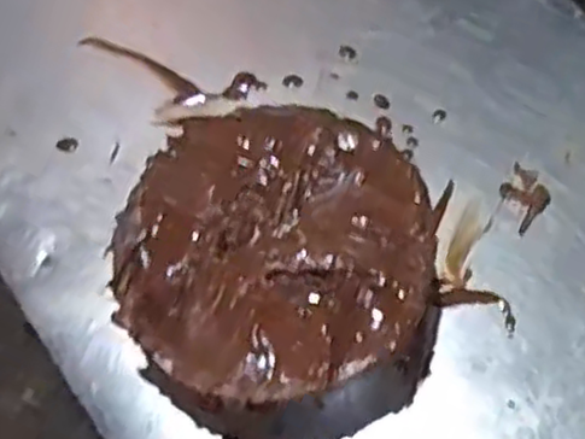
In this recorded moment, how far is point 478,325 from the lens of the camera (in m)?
0.515

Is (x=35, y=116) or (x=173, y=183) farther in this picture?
(x=35, y=116)

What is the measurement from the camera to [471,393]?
49.6 cm

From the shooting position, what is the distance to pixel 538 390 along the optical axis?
19.46 inches

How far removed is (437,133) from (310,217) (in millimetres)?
153

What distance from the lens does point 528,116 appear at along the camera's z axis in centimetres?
59.2

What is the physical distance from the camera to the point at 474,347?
1.666ft

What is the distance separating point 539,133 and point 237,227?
23.9 centimetres

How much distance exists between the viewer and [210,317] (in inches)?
18.49

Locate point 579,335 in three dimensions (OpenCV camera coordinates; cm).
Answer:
(17.7, 7.2, 50.8)

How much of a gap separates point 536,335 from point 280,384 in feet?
0.560

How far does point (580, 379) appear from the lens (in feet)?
1.623

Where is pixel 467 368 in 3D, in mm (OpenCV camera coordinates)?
(106, 90, 503)

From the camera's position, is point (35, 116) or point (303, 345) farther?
point (35, 116)

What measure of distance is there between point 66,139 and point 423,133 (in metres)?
0.249

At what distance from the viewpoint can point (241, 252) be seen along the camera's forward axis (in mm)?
475

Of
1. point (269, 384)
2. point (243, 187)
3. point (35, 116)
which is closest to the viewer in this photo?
point (269, 384)

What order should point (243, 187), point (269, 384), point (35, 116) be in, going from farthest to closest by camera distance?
point (35, 116), point (243, 187), point (269, 384)

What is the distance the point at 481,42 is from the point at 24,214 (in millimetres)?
349

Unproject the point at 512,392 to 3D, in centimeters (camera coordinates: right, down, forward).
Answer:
(13.1, 10.3, 49.4)

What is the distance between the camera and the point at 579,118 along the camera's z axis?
587mm

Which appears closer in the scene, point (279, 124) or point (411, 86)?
point (279, 124)

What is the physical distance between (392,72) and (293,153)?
0.153m
